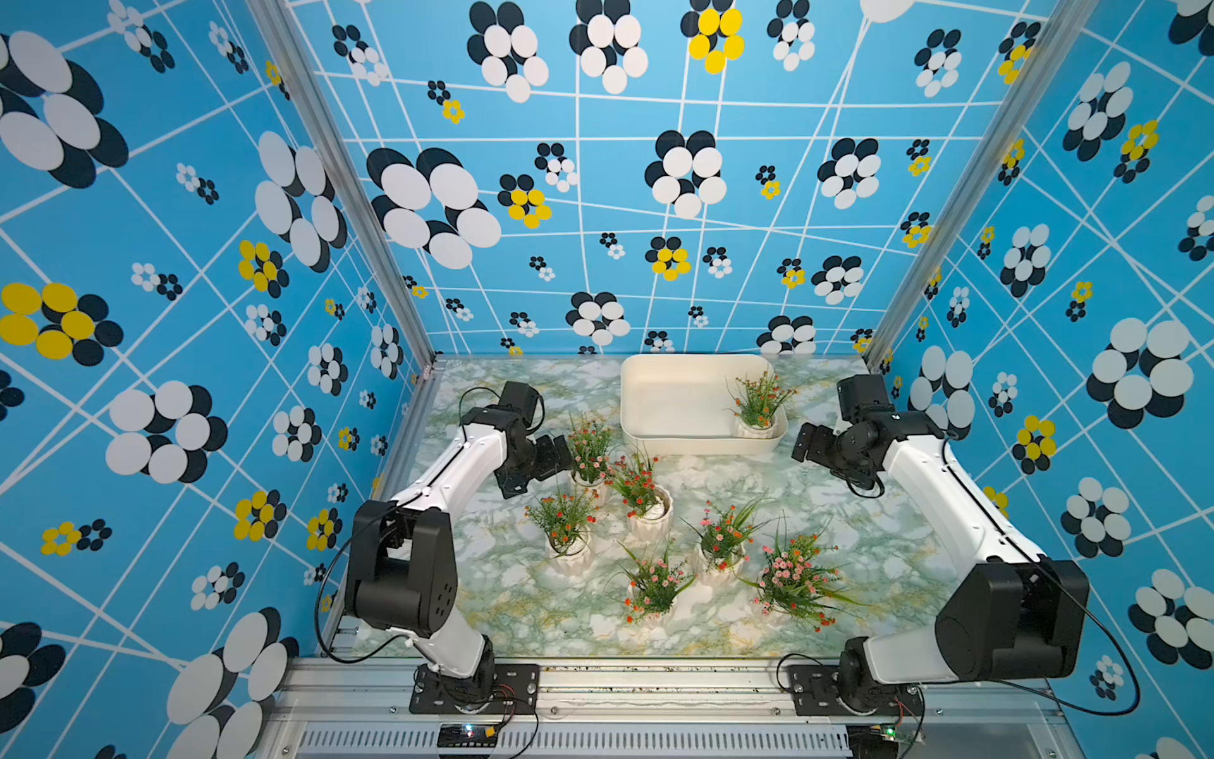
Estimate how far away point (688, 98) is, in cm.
80.9
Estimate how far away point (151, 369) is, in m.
0.545
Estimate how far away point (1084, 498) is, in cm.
70.0
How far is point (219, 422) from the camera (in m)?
0.639
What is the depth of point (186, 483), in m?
0.589
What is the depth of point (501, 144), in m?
0.868
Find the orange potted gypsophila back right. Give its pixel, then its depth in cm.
(759, 399), 99.7 cm
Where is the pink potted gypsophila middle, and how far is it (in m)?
(721, 553), 0.785 m
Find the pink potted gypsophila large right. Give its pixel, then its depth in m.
(796, 580), 0.716 m
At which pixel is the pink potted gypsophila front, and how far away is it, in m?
(655, 582), 0.736 m
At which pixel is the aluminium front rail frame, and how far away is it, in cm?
(588, 708), 74.5 cm
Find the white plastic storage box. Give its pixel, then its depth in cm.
(674, 406), 111.8 cm
